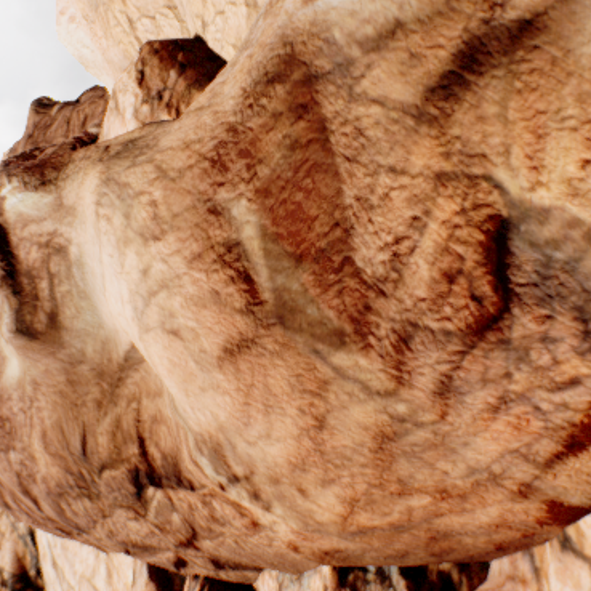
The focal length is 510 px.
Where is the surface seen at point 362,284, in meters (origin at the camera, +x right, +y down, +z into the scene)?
(0.72, -0.15, 5.64)

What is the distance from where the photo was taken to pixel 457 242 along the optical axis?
210 inches

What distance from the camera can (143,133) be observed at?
743 centimetres

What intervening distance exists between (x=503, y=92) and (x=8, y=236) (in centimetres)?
798

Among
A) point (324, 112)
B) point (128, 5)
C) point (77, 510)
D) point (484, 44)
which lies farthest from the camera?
point (128, 5)

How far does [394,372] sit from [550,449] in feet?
5.94

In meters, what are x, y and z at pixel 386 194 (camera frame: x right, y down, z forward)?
(1.01, -1.14, 5.67)

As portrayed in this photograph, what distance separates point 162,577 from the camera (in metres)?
10.4

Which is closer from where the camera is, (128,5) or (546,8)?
(546,8)

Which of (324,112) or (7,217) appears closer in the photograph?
(324,112)

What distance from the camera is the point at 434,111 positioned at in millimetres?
5532

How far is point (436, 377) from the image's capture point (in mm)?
5455

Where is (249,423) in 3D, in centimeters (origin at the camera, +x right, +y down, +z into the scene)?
(-58, 151, 645)

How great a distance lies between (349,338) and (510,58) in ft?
11.2

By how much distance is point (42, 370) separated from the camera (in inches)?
350

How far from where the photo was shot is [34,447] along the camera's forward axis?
32.2 ft

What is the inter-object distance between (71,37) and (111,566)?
54.7ft

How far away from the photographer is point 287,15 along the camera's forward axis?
585 cm

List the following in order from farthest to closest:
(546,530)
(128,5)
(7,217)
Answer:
(128,5) > (7,217) > (546,530)

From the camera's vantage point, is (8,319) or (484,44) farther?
(8,319)

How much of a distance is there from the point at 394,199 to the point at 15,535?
46.8ft

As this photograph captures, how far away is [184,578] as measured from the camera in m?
10.4

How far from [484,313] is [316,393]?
1.98m
